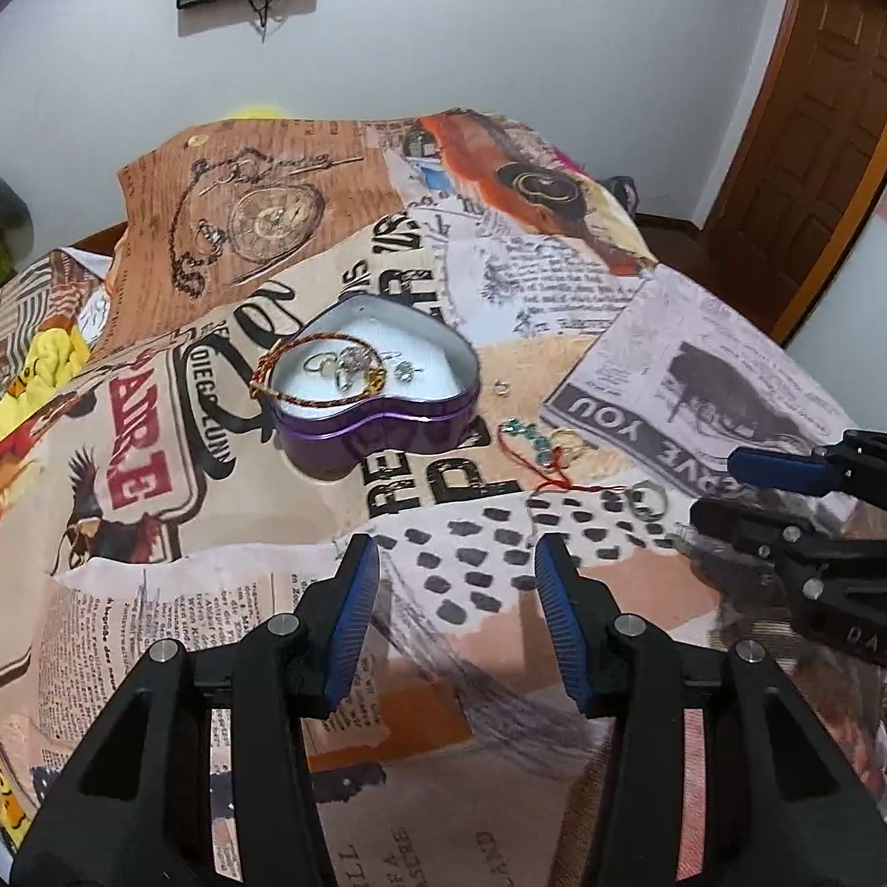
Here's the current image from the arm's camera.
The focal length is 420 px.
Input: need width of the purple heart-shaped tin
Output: 10.5 centimeters
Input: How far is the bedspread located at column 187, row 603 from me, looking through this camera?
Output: 14.2 centimeters
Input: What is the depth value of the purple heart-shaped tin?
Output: 17.8 centimeters
